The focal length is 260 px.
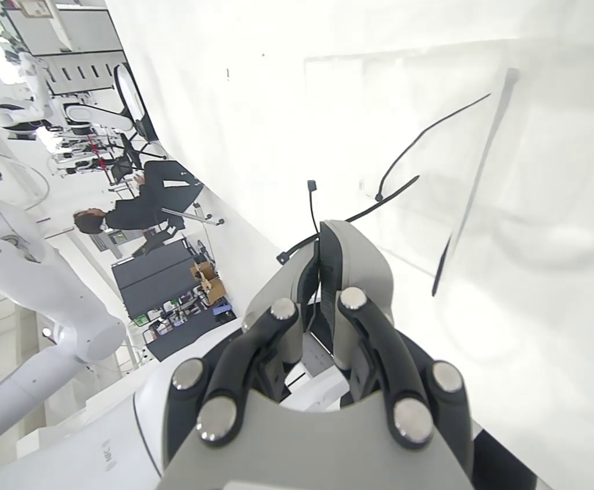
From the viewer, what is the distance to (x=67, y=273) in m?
0.546

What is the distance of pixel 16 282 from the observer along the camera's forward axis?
480 millimetres

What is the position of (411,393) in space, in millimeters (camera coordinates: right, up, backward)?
(28, -35, -61)

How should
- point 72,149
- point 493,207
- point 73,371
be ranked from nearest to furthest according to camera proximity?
point 493,207, point 73,371, point 72,149

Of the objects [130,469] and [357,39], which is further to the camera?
[130,469]

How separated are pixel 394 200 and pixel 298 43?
12.9 centimetres

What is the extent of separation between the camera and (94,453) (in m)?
0.387

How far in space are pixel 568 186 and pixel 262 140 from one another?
9.89 inches

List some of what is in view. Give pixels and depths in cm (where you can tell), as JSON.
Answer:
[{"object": "long straight strip", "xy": [479, 172], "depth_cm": 11.9}, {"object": "thin black zip tie", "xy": [311, 206]}]

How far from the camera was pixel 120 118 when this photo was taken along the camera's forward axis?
2.699 metres

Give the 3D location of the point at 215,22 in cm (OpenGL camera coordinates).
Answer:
(-7.8, 21.5, -25.0)

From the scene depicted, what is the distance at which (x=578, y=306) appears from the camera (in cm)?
11.1

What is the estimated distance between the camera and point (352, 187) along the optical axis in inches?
7.80

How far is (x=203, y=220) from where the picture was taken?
3.226 m

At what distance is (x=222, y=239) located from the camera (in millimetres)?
3481

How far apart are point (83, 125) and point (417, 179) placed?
361.3cm

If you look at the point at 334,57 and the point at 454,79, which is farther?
the point at 334,57

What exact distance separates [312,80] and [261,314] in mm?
171
